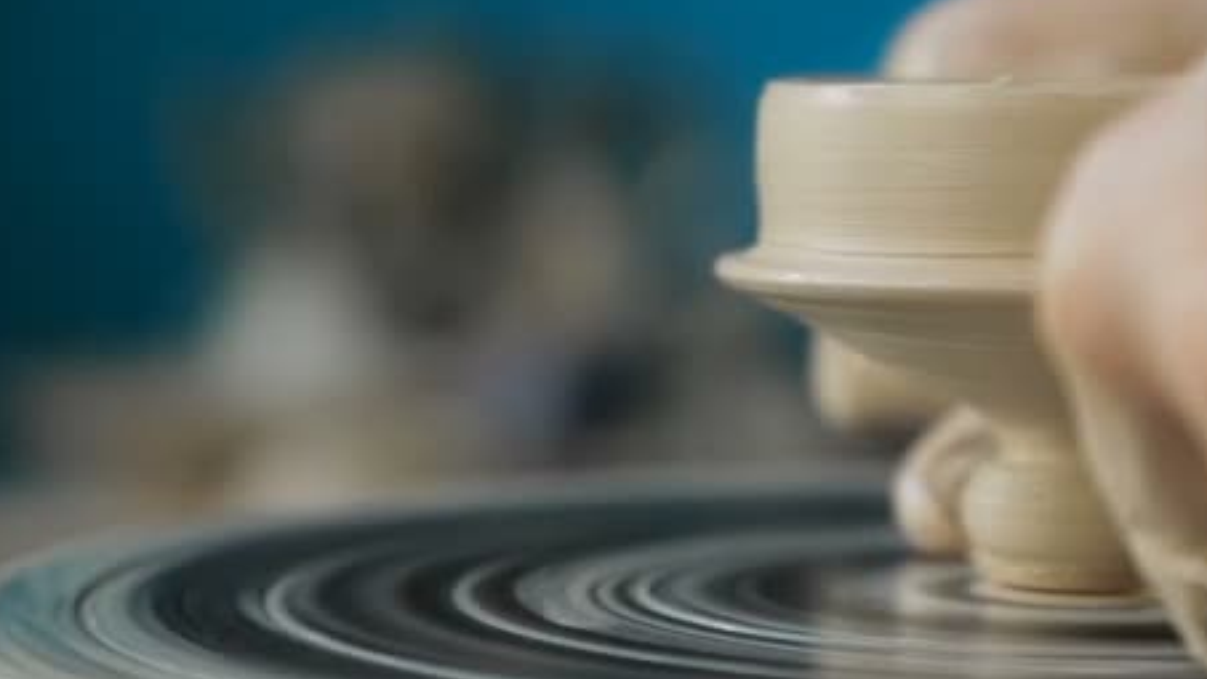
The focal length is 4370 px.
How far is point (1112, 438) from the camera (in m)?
0.73
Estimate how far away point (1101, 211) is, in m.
0.71
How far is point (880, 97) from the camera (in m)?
0.82
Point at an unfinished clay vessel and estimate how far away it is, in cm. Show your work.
Pixel: (941, 283)
Edges: (861, 81), (1075, 592)
Size in pixels = sqrt((1075 - 861)**2 + (592 - 81)**2) = 554 px
Physical size ~ 10.5 cm
Depth = focal length * physical size / size in pixels = 4370 * 10.5 / 554 = 82.8 cm
